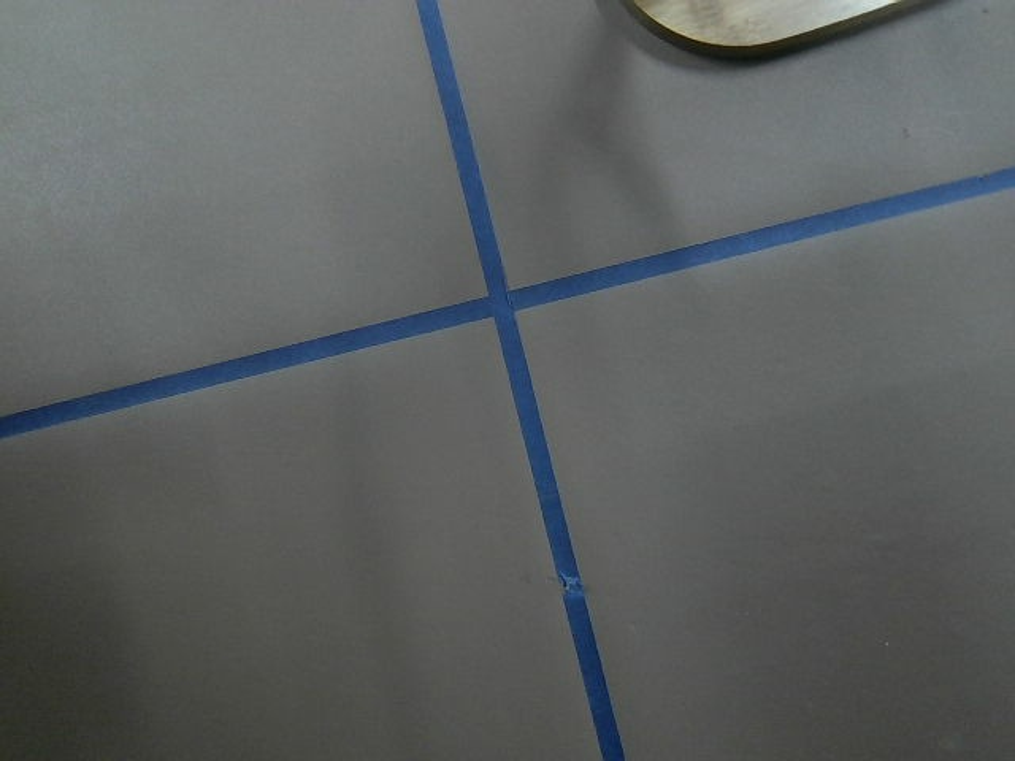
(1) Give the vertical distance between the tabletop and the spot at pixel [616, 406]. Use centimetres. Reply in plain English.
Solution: It's 0.0 centimetres up.
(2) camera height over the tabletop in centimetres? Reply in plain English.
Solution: It's 34.4 centimetres up.
